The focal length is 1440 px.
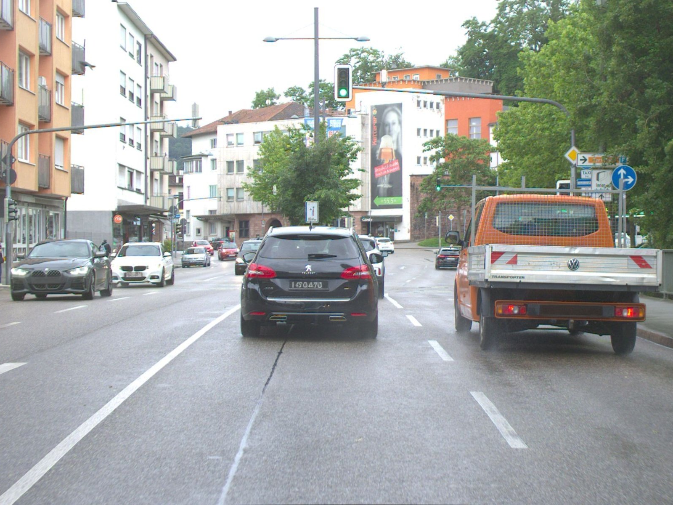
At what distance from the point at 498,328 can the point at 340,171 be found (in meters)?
41.5

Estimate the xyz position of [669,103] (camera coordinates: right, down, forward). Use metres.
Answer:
(8.64, -3.84, 37.31)

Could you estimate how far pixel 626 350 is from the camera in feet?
55.1

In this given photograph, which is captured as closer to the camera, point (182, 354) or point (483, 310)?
point (182, 354)

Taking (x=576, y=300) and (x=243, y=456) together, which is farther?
(x=576, y=300)

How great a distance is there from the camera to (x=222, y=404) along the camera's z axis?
11430 mm

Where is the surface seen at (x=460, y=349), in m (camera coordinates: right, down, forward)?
(1.42, 1.10, 16.52)

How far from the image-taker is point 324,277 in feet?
57.2

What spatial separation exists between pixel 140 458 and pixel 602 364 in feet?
23.8

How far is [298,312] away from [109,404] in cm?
634

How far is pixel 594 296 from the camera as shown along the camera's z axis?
17.9 m

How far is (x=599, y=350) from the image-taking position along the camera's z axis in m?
17.0

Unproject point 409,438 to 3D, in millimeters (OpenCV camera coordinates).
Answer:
(499, 1256, 9789)

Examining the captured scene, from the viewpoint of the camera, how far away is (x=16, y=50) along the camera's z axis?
56.2 metres

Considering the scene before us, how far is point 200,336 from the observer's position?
17902mm

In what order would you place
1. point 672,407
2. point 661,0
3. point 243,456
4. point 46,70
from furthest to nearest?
point 46,70 > point 661,0 > point 672,407 > point 243,456

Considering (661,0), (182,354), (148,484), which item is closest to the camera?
(148,484)

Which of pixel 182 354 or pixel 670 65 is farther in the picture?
pixel 670 65

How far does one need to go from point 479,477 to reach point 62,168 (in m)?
57.1

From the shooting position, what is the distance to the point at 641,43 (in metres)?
37.7

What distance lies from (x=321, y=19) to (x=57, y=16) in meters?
11.7

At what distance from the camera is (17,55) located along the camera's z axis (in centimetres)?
5623

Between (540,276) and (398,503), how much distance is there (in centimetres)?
828
